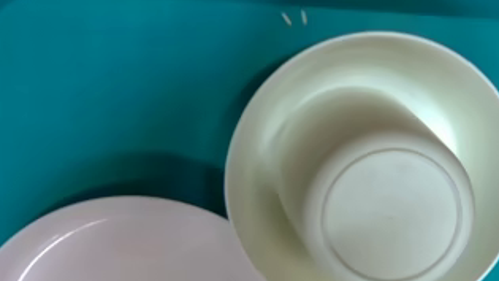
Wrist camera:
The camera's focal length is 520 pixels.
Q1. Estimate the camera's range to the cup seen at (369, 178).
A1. Roughly 161 millimetres

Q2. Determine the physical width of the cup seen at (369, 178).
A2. Roughly 54 millimetres

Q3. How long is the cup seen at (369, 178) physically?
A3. Roughly 81 millimetres

